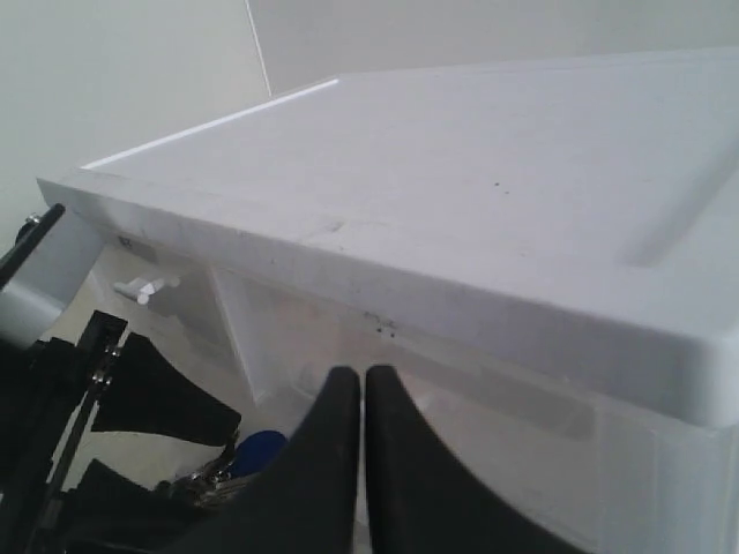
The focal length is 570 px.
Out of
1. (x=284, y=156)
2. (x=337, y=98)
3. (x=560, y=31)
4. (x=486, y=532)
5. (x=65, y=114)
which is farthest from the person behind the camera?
(x=65, y=114)

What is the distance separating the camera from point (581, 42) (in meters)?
0.566

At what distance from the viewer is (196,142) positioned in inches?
14.06

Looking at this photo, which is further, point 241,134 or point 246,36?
point 246,36

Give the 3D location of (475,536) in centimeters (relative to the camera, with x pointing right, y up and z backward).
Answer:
(1.1, -3.0, -6.2)

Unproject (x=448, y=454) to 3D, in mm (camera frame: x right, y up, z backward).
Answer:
(12, -29, -81)

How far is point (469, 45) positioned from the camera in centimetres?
66.3

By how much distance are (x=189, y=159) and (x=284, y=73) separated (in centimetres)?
69.4

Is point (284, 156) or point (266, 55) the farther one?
point (266, 55)

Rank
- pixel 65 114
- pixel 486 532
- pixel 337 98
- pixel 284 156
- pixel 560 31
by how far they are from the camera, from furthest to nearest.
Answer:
pixel 65 114
pixel 560 31
pixel 337 98
pixel 284 156
pixel 486 532

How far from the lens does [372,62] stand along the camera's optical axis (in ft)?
2.607

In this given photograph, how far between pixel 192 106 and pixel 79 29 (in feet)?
0.627

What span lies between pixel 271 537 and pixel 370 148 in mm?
231

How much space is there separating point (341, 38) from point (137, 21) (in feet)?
0.991

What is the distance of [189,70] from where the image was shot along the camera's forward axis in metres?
0.913

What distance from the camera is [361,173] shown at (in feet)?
0.787

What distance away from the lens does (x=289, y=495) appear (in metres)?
0.070

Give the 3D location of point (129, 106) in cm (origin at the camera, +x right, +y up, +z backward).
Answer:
(-35.6, 21.8, -85.9)

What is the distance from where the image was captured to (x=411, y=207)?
0.196 m

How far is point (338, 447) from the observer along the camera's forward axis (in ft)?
0.275

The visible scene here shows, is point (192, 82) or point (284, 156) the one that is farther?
point (192, 82)

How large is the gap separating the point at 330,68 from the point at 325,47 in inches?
1.20
